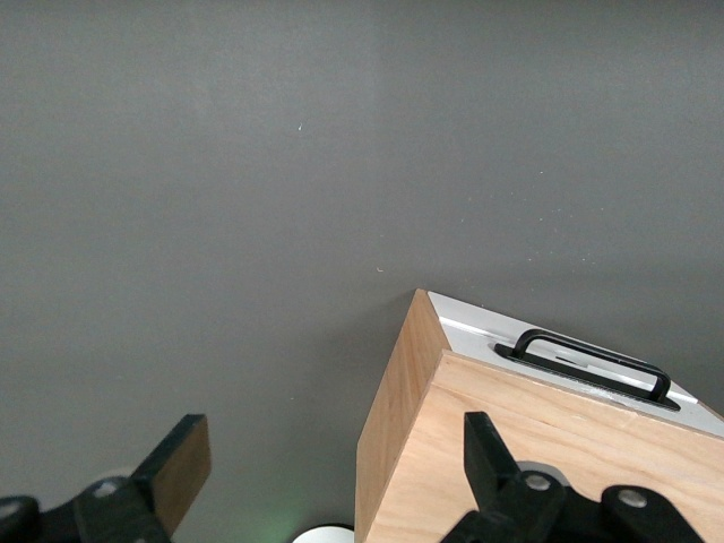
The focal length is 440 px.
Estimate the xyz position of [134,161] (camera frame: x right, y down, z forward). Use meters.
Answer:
(-0.287, -0.143, 0.541)

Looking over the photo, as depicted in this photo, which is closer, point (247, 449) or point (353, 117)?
point (353, 117)

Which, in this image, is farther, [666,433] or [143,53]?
[143,53]

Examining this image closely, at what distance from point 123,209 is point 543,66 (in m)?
0.547

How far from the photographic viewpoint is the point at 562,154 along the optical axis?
1.780ft

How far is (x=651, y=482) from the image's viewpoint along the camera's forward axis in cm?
41.4

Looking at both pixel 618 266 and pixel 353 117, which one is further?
pixel 618 266

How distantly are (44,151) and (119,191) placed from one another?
0.099m

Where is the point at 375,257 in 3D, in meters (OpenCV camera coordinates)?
(0.012, -0.025, 0.574)

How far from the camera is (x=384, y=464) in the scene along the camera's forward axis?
1.484ft

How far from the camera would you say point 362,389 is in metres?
0.621

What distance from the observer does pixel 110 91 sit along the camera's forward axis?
52.0 cm

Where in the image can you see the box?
[532,454]

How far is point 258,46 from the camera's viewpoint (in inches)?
20.06

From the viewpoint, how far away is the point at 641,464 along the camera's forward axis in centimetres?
40.8

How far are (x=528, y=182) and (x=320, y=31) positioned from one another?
1.019 feet

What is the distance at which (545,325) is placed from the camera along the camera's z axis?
598mm

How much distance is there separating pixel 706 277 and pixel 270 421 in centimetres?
63.2

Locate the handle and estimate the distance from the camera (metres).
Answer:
(602, 354), 0.428 metres
